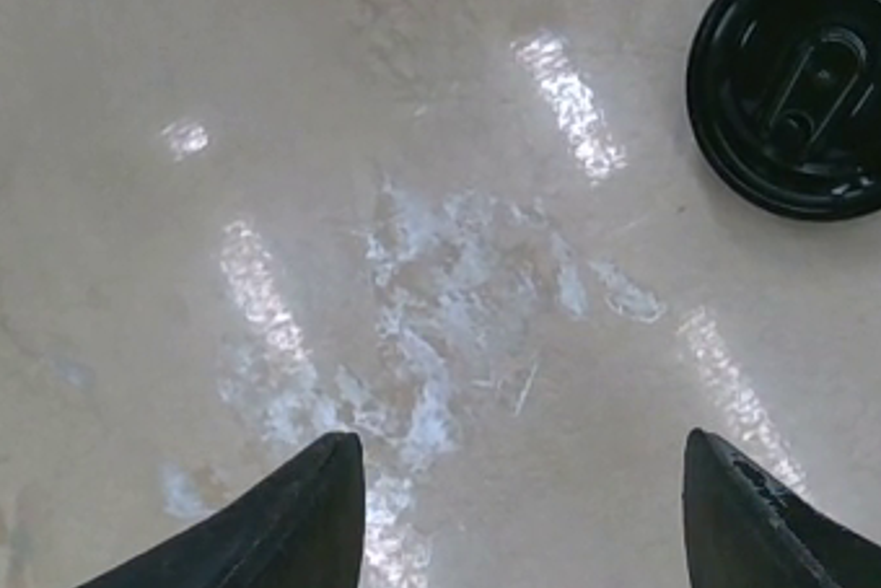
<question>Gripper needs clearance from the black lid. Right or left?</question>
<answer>left</answer>
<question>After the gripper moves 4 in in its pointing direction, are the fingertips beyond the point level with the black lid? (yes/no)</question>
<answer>no</answer>
